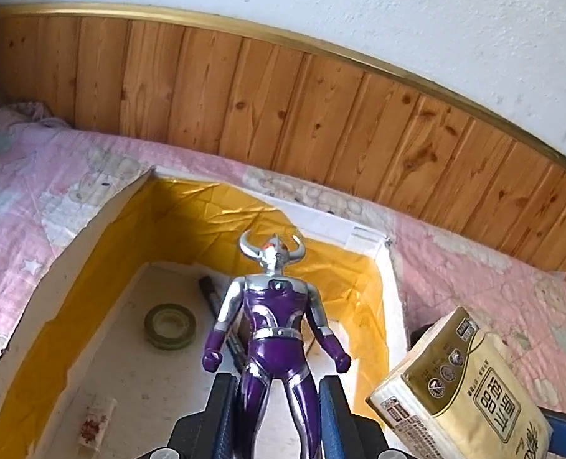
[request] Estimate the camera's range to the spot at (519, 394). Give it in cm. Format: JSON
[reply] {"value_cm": 11.7}
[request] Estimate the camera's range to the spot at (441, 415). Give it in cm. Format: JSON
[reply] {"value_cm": 9.9}
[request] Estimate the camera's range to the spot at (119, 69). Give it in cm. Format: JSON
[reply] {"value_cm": 54.3}
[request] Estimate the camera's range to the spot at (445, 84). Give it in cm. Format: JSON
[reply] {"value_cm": 52.5}
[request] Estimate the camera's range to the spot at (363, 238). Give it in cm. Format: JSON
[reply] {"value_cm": 33.4}
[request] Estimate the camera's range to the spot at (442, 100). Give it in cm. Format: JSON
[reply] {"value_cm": 53.4}
